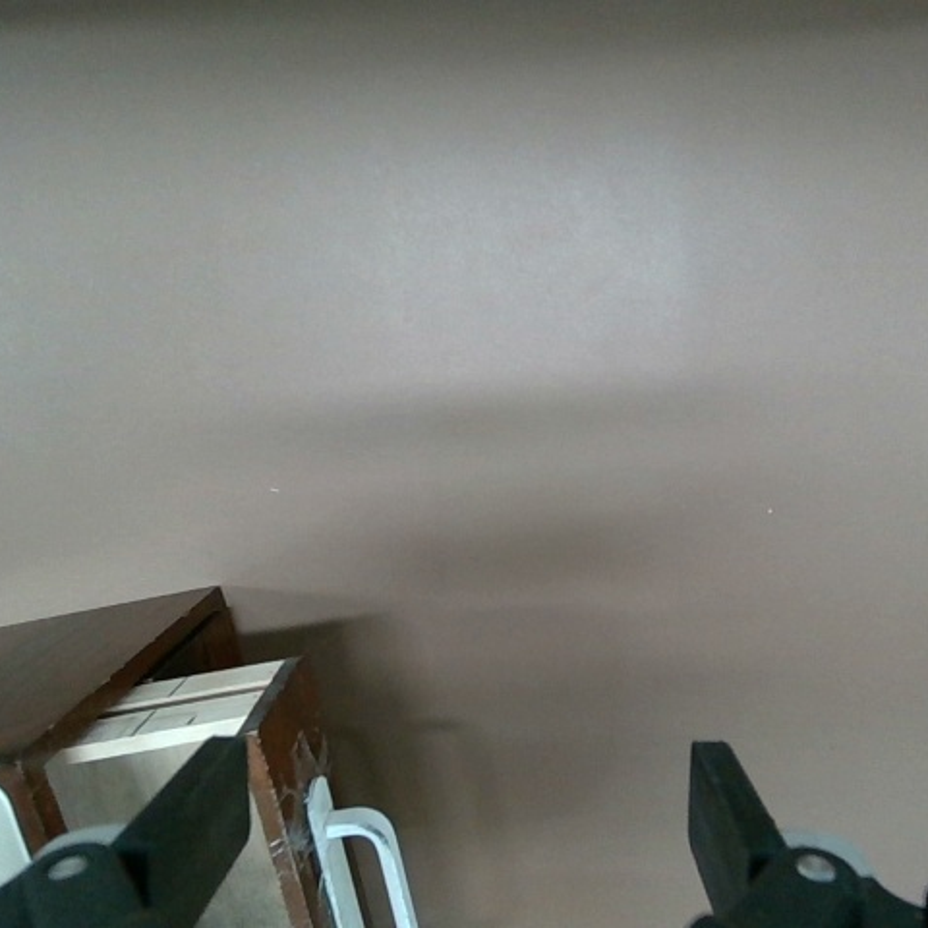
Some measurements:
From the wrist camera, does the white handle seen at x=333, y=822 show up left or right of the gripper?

left

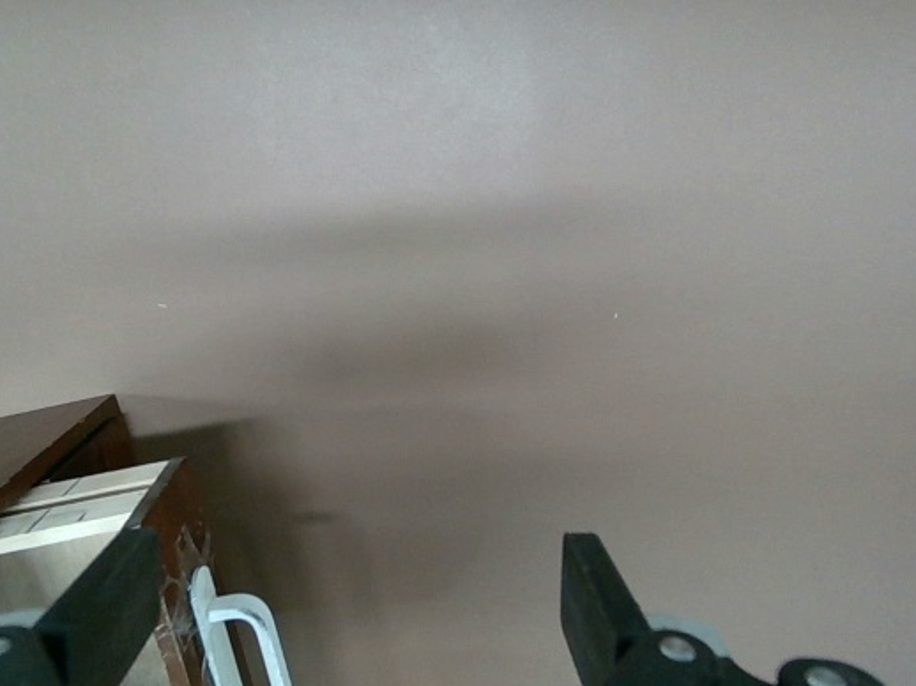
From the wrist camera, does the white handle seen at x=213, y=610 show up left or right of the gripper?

left

